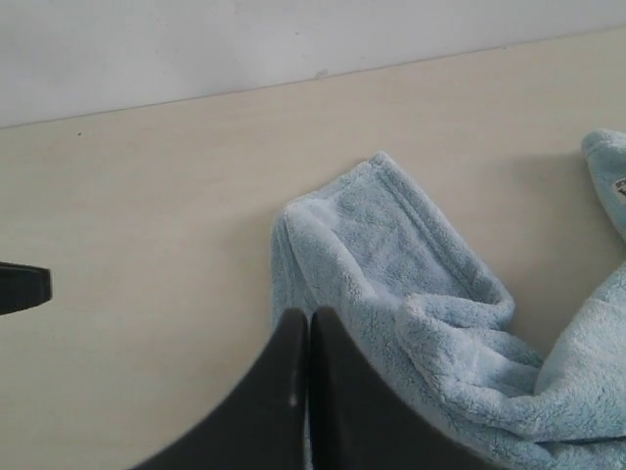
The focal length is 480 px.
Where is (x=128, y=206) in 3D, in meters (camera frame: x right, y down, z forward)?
(-0.219, -0.011, 0.582)

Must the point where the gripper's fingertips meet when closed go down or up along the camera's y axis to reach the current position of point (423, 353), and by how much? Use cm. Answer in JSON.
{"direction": "down", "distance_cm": 4.3}

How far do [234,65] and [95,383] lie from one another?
0.416 metres

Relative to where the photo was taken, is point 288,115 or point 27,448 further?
point 288,115

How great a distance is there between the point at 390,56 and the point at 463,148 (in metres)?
0.176

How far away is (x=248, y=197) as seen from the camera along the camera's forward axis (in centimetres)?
52.9

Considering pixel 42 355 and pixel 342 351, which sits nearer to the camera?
pixel 342 351

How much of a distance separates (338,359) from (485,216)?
358mm

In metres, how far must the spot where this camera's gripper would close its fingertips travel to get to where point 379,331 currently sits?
0.206

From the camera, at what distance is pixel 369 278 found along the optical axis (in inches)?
16.13

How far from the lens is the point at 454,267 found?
0.393m

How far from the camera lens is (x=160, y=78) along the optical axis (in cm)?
68.2

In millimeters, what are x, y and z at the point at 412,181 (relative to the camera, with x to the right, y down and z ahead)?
(95, -32, 453)

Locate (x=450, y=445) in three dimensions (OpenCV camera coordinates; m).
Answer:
(0.019, 0.031, 0.065)

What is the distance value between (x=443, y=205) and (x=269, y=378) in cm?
37.8

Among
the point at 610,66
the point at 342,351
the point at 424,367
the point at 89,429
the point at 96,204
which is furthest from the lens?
the point at 96,204

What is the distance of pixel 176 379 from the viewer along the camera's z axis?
413 millimetres

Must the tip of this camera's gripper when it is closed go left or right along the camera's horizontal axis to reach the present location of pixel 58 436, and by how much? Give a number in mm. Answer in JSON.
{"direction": "left", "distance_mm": 213}

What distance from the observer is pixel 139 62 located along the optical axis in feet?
2.189

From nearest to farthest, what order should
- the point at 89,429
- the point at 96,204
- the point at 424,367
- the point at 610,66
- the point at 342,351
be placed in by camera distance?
the point at 342,351 → the point at 424,367 → the point at 89,429 → the point at 610,66 → the point at 96,204

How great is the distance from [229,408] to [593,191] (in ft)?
1.367

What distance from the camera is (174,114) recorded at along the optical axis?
2.241ft

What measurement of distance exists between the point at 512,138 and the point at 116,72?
533 millimetres

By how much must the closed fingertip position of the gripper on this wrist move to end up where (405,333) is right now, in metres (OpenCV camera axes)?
(0.054, 0.035, 0.155)

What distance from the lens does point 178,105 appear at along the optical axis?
695mm

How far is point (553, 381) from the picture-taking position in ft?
0.828
